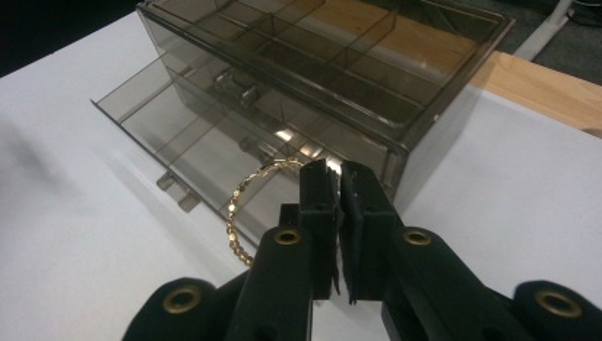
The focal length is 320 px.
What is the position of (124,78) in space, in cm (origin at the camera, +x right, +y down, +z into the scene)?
(-20.1, -10.5, 36.2)

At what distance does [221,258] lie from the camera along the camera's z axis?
231 millimetres

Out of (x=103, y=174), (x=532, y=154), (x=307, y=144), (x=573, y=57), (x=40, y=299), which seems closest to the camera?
(x=307, y=144)

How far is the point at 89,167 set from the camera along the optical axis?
0.290 metres

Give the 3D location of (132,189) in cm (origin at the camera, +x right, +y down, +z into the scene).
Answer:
(-14.5, 1.6, 27.2)

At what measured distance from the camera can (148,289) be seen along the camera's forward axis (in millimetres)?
223

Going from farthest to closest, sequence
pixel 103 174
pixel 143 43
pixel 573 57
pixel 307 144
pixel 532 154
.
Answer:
1. pixel 573 57
2. pixel 143 43
3. pixel 103 174
4. pixel 532 154
5. pixel 307 144

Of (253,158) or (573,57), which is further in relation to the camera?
(573,57)

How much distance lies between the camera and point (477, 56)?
17.9 cm

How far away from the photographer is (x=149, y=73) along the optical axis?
26.7 centimetres

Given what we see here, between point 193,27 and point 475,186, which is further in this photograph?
point 475,186

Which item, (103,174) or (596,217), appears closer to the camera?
(596,217)

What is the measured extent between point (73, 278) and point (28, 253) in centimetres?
4.9

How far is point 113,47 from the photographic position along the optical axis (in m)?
0.400

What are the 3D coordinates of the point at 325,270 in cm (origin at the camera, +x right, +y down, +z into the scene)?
(0.6, 2.5, 7.9)

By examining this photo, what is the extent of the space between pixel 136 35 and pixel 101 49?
0.046 meters

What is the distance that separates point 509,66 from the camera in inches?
13.78

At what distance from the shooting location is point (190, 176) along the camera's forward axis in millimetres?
275

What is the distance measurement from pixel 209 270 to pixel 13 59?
0.419 m

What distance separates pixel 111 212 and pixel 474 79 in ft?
0.917

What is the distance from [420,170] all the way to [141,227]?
0.697 feet

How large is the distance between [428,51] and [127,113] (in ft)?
0.817

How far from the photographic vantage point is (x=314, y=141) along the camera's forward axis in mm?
194
